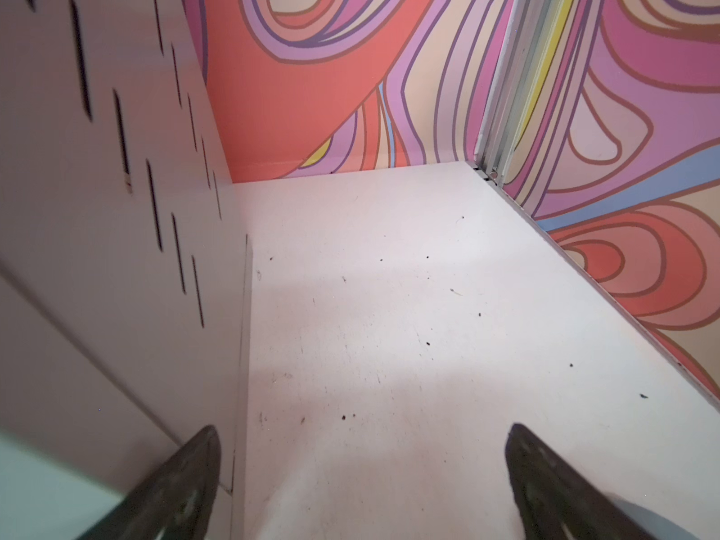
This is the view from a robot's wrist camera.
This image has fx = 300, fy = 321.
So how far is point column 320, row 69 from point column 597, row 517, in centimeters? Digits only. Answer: 40.4
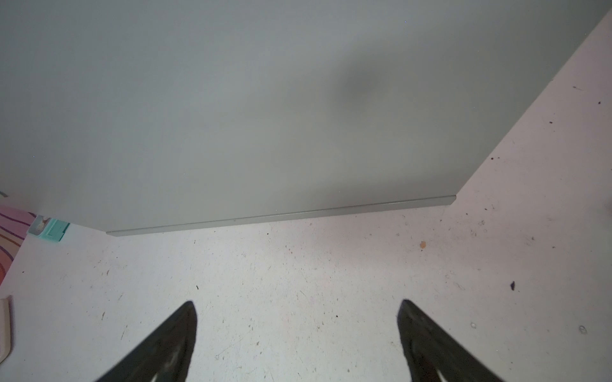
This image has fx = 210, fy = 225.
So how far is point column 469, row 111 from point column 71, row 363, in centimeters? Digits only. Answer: 55.7
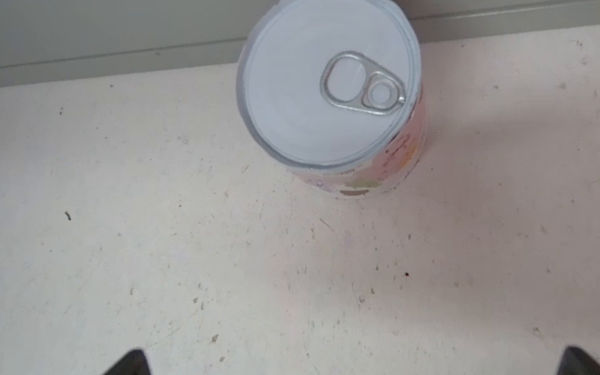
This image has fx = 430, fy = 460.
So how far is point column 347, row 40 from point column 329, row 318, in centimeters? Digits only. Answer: 12.0
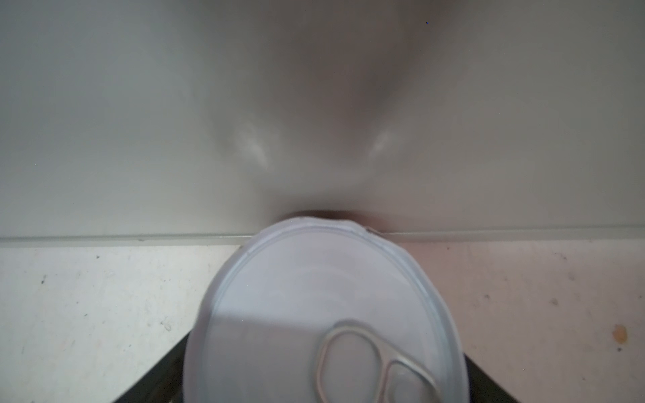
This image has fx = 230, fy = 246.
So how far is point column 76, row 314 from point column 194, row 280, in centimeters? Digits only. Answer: 7.5
